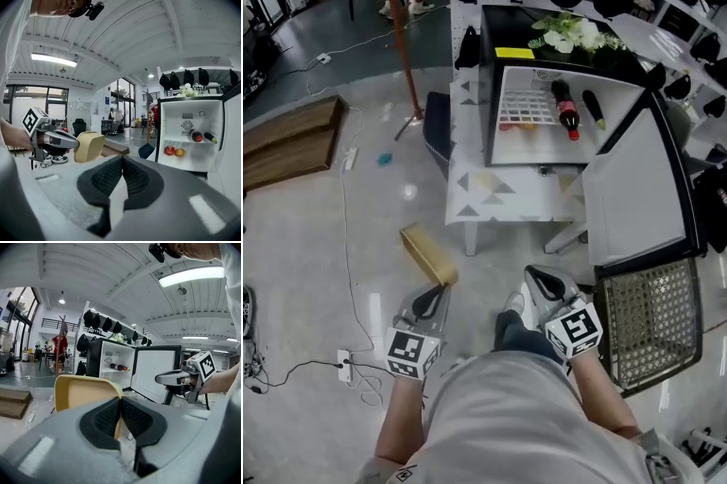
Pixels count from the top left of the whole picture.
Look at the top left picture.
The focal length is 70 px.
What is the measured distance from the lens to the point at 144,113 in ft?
19.988

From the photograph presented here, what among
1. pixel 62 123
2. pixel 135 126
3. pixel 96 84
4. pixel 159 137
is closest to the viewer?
pixel 159 137

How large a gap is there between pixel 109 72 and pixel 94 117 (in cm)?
202.2

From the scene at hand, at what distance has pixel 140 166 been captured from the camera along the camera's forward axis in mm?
72

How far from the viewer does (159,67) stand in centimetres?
95.1

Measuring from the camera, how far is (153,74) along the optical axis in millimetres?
4400

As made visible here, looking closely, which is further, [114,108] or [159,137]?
[114,108]

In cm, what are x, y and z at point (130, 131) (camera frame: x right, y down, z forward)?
(59.7, 65.7, 415.6)

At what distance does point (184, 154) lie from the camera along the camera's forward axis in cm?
42.7

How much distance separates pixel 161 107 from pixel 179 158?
43.1cm

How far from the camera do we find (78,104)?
2.688 m

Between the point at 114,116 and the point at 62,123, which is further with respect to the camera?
the point at 114,116

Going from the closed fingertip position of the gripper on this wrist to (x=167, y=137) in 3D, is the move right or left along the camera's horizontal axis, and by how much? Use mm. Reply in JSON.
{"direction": "right", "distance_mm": 359}

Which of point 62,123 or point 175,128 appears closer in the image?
point 175,128

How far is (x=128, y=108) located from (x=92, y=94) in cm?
315.3

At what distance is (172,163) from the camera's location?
39.6 centimetres

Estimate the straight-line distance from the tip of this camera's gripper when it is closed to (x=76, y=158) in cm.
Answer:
17.4

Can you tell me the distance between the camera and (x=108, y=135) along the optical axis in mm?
3578

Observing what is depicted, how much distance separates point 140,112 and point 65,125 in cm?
579.1

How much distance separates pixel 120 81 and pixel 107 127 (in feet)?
12.509

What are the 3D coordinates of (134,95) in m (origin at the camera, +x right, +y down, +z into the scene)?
(1.304, -2.383, 6.428)

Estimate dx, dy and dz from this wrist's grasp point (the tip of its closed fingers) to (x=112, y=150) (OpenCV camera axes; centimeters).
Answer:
(-25.6, 93.4, 213.9)

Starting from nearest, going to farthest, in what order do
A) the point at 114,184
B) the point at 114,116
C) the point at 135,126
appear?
the point at 114,184
the point at 114,116
the point at 135,126

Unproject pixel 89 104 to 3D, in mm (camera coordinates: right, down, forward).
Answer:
(-1423, -734, 3054)

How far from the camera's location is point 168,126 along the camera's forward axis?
1.792 ft

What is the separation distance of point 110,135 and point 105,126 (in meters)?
0.688

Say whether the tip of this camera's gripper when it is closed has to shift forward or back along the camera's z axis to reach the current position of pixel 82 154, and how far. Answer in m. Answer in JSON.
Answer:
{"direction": "forward", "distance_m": 0.085}
